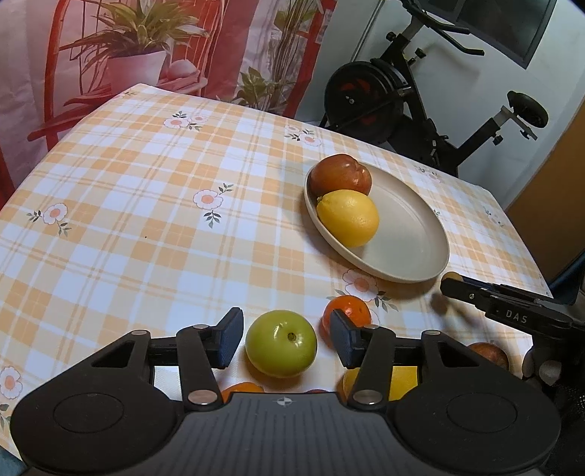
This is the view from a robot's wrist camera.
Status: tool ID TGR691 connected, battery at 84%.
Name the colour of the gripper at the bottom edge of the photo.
Black
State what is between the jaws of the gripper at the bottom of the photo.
A round green fruit is between or just beyond the gripper's jaws.
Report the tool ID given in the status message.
TGR691
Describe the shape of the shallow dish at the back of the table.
The dish is round.
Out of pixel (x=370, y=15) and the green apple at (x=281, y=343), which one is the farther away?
pixel (x=370, y=15)
